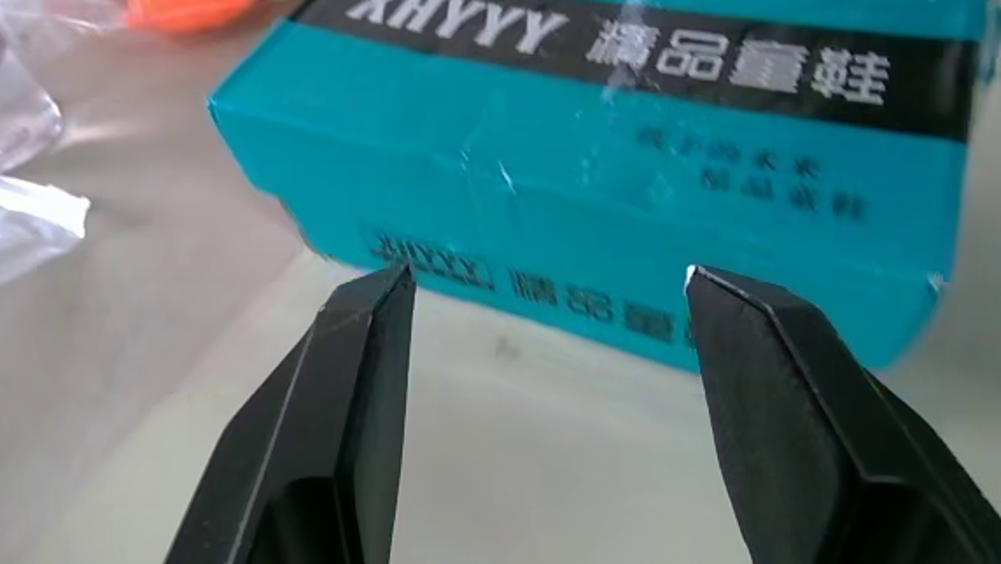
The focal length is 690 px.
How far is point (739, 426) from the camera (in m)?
0.083
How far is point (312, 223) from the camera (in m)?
0.252
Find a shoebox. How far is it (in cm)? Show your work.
Location: (548, 112)
Endpoints: (210, 104), (963, 176)
Size in pixels = √((963 - 210)² + (176 - 104)²) = 756 px
Real size ≈ 20.9 cm
Distance = focal length · real size / size in pixels = 690 · 20.9 / 756 = 19.1 cm
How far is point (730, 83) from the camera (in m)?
0.182
